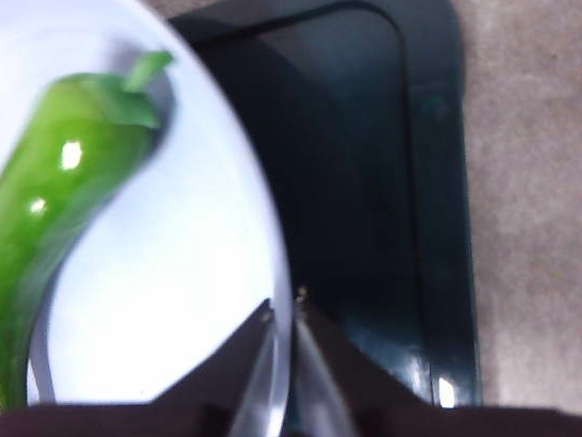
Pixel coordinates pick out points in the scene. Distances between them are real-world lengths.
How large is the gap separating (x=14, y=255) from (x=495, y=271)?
14.6cm

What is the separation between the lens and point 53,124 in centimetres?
13.2

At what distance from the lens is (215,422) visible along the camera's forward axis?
0.07m

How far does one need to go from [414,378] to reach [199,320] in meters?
0.07

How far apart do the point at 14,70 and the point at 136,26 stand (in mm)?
61

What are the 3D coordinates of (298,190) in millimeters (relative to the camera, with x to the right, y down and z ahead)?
(2, -8, 142)

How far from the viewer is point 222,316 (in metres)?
0.15

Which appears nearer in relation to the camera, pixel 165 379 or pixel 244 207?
pixel 244 207

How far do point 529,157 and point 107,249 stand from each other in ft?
0.45

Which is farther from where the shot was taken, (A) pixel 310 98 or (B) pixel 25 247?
(B) pixel 25 247

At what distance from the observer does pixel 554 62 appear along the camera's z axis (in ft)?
0.36

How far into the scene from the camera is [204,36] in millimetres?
148

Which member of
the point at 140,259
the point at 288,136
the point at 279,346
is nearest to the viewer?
the point at 279,346

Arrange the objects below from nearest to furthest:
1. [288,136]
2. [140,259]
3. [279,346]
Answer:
[279,346], [288,136], [140,259]

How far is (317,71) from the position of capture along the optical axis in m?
0.13

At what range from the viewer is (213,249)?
0.494 feet

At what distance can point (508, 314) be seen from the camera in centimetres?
12.2

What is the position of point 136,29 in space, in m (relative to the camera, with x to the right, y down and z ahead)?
(-0.044, -0.054, 0.137)

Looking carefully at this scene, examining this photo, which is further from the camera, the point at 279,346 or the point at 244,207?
the point at 244,207

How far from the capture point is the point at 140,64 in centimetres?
13.0

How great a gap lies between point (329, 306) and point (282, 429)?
46 millimetres

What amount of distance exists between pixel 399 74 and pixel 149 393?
13.9cm

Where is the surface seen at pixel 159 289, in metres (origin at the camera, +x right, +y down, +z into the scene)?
(-0.046, 0.024, 0.165)
